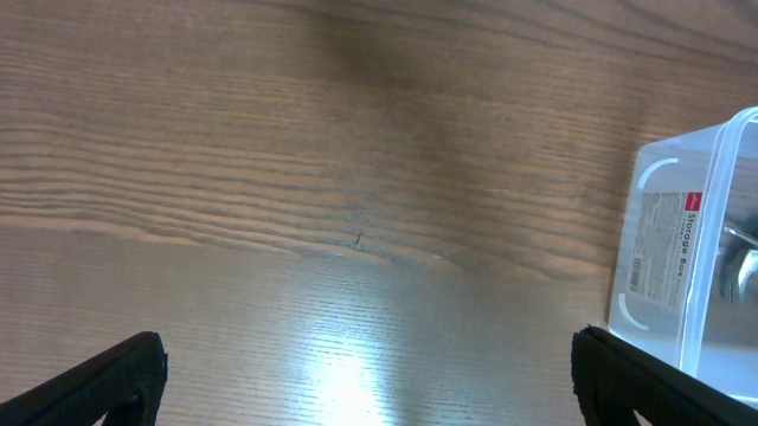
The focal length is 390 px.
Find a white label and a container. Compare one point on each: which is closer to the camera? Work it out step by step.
White label: at (669, 214), depth ~ 26.6 cm
Container: at (680, 317), depth ~ 23.9 cm
Depths: 23.9 < 26.6
Closer: container
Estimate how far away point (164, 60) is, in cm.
30.5
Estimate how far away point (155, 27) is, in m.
0.304
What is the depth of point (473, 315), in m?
0.323
